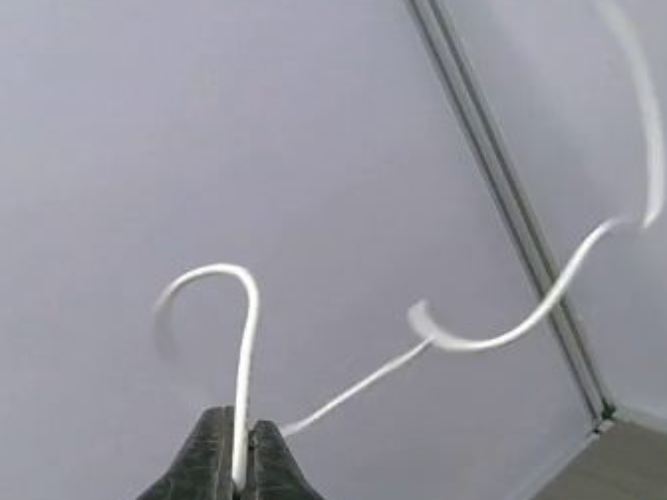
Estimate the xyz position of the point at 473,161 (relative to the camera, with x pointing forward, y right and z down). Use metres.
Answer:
(1.024, 0.174, -0.109)

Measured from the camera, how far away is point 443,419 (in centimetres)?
103.0

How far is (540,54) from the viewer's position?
0.889m

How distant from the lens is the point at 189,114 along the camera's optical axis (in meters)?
0.842

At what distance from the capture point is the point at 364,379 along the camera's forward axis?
0.972 meters

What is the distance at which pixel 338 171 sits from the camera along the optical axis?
0.934 meters

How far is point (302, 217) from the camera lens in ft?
3.003

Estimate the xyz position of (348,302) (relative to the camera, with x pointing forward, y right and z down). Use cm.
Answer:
(95.3, 1.6, 6.5)

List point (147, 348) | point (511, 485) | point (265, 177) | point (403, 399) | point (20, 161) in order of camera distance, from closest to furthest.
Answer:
point (20, 161)
point (147, 348)
point (265, 177)
point (403, 399)
point (511, 485)

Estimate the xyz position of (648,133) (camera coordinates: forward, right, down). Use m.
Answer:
(0.821, 0.309, -0.112)

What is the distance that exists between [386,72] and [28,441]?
585mm

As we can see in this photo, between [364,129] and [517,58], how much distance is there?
0.605 ft

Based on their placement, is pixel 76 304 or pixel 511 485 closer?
pixel 76 304

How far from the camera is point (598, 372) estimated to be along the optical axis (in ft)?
3.686

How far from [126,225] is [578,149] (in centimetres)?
51.1

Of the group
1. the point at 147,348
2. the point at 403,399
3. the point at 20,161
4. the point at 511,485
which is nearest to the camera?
the point at 20,161

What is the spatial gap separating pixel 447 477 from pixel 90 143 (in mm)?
630

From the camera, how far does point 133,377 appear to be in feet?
2.715

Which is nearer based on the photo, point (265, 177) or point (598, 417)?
point (265, 177)

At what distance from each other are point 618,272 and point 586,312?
107 millimetres

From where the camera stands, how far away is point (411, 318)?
3.261ft

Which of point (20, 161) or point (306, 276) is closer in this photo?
point (20, 161)

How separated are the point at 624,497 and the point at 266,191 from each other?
1.853 ft
